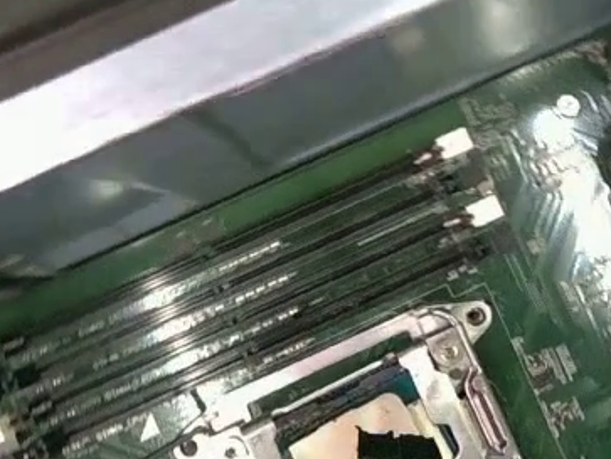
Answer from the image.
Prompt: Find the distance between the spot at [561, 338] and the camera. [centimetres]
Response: 20.0 centimetres

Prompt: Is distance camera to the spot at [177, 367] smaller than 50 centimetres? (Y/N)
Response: Y

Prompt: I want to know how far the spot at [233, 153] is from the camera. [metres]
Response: 0.142 metres

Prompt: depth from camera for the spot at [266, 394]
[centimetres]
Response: 20.3 centimetres

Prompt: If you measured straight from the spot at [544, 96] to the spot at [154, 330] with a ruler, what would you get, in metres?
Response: 0.139 metres

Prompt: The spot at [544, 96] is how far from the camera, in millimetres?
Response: 200 millimetres

